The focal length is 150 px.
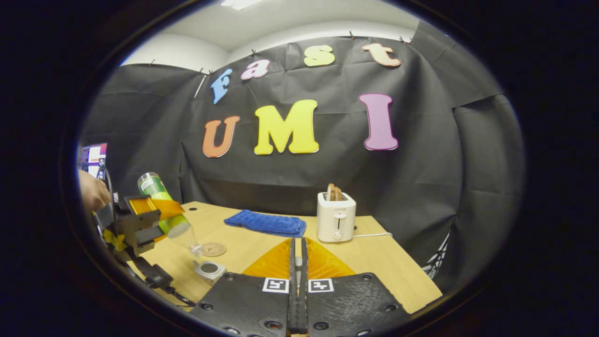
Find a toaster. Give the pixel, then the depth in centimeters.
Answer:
[336, 220], 46.1 centimeters

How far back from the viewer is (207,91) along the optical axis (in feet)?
3.376

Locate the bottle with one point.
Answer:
(177,226)

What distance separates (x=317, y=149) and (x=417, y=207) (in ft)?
1.913

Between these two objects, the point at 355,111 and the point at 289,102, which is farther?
the point at 289,102

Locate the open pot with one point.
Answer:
(209, 269)

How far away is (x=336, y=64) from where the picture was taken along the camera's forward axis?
2.219 ft

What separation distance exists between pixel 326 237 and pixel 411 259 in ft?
1.014

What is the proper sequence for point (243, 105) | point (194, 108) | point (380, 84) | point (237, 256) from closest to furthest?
point (237, 256) → point (380, 84) → point (243, 105) → point (194, 108)

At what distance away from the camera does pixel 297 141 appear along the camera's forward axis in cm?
74.5

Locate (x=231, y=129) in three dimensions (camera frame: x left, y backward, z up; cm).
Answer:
(46.0, -89.1, 31.6)

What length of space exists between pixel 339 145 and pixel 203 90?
56.85 inches

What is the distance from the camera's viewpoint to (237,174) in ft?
2.776

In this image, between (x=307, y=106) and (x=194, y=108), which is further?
(x=194, y=108)

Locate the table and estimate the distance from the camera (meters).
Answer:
(374,262), 0.316 meters

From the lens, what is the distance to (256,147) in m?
0.822

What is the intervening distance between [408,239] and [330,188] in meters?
0.519

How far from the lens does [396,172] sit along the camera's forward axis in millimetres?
576

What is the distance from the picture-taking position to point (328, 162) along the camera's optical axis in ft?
2.268

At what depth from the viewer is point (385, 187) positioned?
2.002 ft

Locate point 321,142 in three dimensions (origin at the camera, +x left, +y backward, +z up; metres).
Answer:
(-0.100, -0.703, 0.161)
